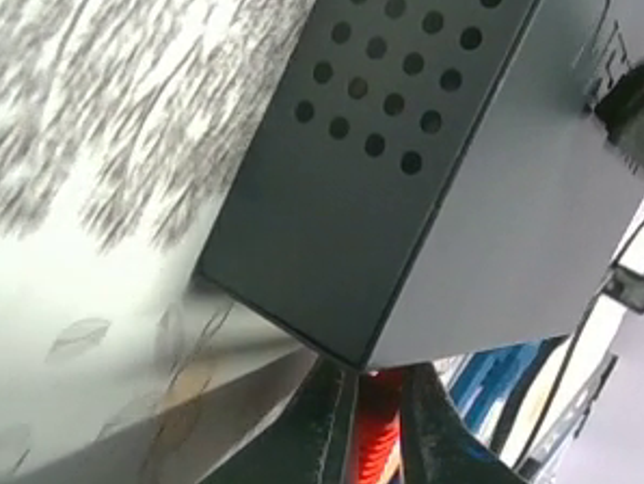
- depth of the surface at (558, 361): 43 centimetres.
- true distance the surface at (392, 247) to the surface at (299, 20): 3 centimetres.
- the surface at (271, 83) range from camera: 10 centimetres.
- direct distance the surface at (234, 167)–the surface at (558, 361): 36 centimetres.
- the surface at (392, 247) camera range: 10 centimetres.
